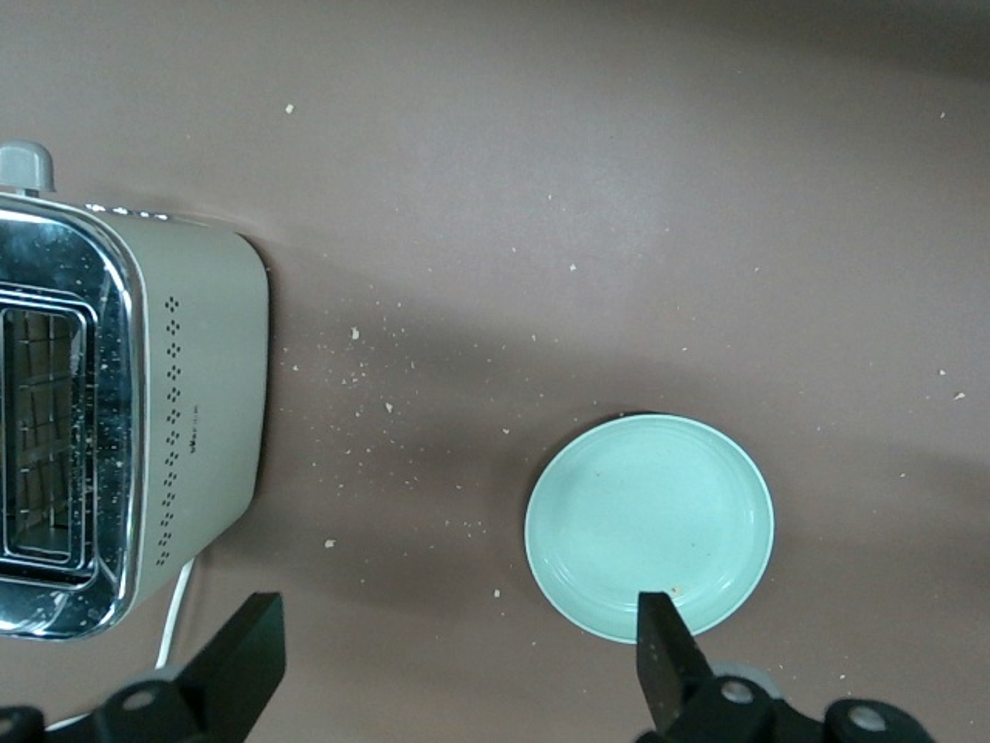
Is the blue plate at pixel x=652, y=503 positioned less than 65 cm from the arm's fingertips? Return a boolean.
True

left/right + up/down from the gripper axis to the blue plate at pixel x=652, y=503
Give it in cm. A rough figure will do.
Right: 14 cm, down: 7 cm

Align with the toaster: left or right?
Left

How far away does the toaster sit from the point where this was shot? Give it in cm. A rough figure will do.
About 31 cm

